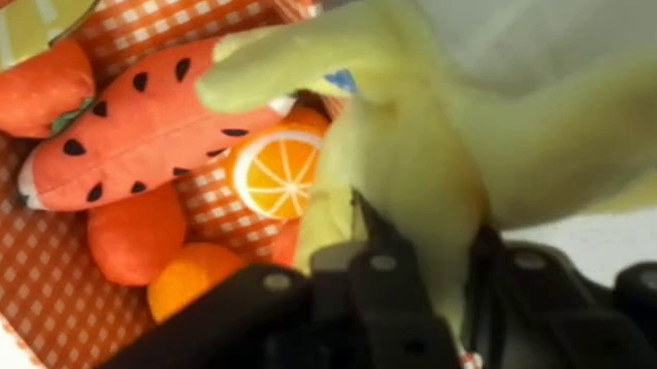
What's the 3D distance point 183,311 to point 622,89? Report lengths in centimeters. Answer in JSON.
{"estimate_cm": 10.9}
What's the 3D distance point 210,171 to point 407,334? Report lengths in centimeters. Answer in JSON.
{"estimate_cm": 28.4}
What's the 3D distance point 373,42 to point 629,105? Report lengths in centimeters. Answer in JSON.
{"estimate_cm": 5.7}
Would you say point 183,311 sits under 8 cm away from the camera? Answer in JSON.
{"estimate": false}
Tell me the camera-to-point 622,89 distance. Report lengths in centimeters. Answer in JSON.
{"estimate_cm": 16.8}
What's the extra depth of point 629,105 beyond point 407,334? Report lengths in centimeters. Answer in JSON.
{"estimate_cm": 6.4}
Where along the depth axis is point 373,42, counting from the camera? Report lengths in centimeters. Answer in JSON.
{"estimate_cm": 17.6}
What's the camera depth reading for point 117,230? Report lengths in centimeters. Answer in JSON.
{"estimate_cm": 35.1}
